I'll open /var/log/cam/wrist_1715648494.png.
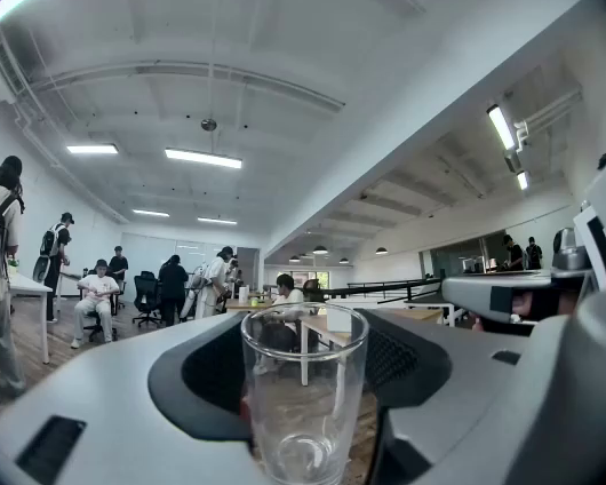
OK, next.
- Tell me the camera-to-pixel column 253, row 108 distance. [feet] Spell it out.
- seven feet
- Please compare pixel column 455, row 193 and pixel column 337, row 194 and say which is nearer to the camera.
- pixel column 337, row 194
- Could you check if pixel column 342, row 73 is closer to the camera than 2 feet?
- no
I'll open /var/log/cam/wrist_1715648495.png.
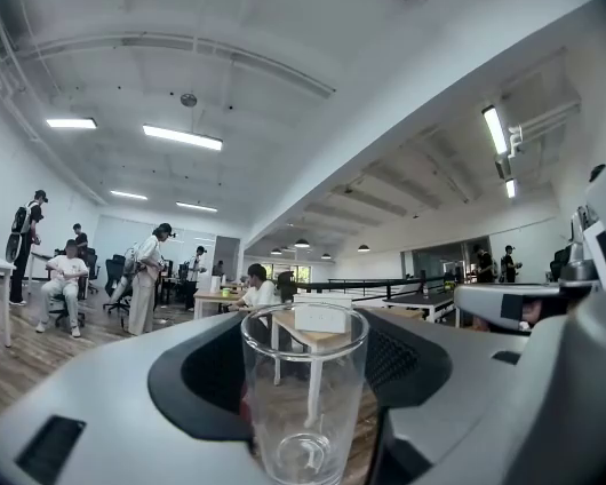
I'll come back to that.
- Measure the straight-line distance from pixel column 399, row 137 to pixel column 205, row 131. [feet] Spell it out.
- eleven feet
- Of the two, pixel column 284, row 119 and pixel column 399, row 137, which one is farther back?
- pixel column 284, row 119
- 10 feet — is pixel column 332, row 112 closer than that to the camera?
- yes
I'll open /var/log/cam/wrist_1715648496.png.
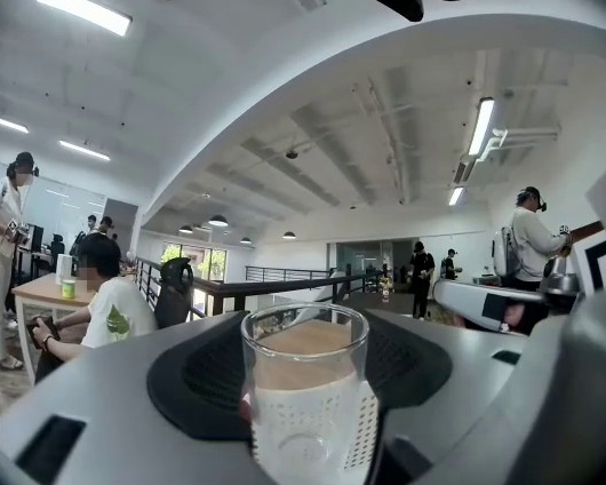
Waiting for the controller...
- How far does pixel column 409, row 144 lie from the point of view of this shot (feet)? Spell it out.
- nine feet
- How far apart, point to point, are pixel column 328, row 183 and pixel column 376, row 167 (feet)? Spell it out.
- six feet
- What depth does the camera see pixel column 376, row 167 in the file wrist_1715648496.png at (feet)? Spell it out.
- thirteen feet
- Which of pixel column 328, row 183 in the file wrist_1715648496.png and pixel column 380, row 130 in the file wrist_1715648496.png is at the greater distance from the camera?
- pixel column 328, row 183 in the file wrist_1715648496.png
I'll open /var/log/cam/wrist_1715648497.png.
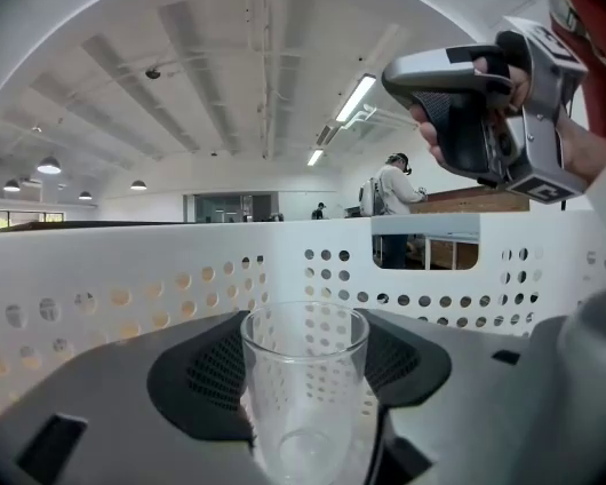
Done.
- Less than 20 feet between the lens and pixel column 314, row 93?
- yes
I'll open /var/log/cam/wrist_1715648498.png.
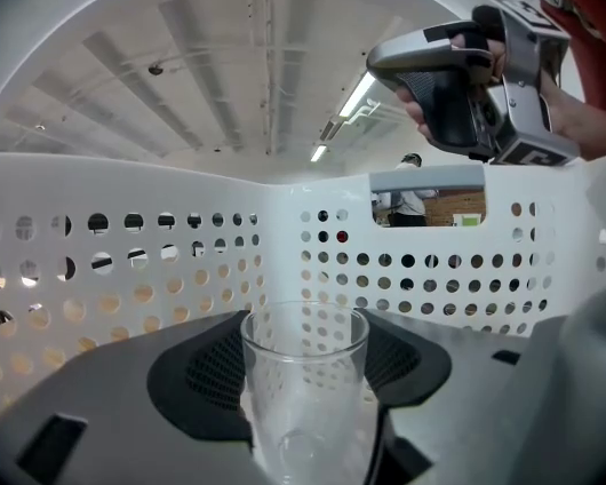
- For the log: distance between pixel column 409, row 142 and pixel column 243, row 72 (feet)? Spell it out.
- thirteen feet
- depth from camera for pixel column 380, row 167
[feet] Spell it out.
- fifteen feet
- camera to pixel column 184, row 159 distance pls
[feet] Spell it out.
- seventeen feet
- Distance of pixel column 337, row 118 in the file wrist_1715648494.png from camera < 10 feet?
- yes
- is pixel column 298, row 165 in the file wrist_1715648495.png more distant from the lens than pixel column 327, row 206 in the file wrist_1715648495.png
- no
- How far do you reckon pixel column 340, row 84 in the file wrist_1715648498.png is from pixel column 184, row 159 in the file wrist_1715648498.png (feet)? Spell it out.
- nineteen feet
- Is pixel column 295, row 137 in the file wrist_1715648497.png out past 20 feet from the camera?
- no
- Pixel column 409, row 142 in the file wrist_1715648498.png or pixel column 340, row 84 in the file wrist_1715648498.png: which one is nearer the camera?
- pixel column 340, row 84 in the file wrist_1715648498.png
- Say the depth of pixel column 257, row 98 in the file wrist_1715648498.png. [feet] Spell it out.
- ten feet
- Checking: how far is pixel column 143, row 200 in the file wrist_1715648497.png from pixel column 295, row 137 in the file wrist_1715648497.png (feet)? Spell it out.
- twenty feet
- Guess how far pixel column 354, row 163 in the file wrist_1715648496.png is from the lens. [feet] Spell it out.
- thirteen feet
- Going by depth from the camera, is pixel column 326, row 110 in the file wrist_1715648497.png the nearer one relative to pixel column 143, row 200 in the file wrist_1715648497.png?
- yes
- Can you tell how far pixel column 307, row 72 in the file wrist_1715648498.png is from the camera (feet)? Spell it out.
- seven feet
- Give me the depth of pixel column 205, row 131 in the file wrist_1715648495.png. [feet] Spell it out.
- nine feet
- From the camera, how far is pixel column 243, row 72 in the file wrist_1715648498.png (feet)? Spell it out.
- seven feet
